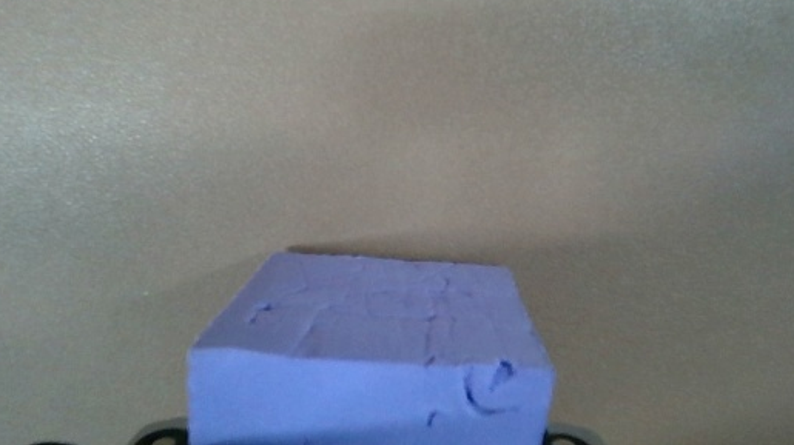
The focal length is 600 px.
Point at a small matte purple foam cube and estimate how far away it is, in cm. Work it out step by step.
Position in the image: (347, 370)
Edge pixels: (190, 393), (539, 338)
Apparent size = √((539 − 190)² + (393 − 338)²) = 353 px
True size ≈ 6.3 cm
Depth = focal length × true size ÷ apparent size = 600 × 6.3 ÷ 353 = 10.7 cm
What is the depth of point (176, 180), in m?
0.154
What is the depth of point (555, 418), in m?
0.168
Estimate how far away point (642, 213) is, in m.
0.159
